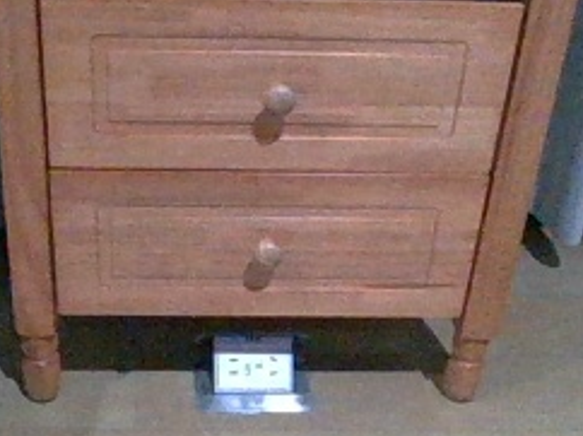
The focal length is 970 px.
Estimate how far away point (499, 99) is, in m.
0.783
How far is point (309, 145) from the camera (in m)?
0.795
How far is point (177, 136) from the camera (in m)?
0.787
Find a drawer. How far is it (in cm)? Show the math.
Pixel: (162, 80)
Edges: (45, 78), (507, 87)
Size in pixels = √((507 − 45)² + (87 − 78)²) = 462 px
True size ≈ 37.1 cm
Depth = focal length × true size ÷ size in pixels = 970 × 37.1 ÷ 462 = 77.9 cm
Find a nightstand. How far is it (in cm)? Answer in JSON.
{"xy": [280, 49], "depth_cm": 75.3}
